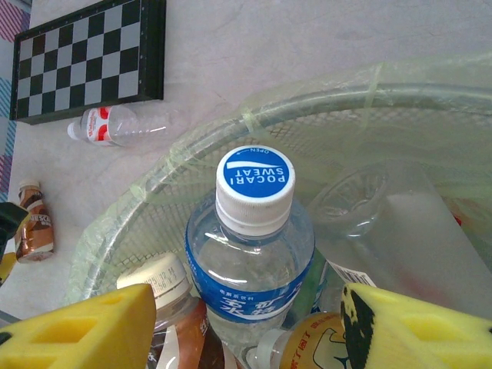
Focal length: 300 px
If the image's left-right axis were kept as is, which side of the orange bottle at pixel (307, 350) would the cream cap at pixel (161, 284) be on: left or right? left
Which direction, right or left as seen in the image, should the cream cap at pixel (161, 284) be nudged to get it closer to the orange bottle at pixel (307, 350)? right
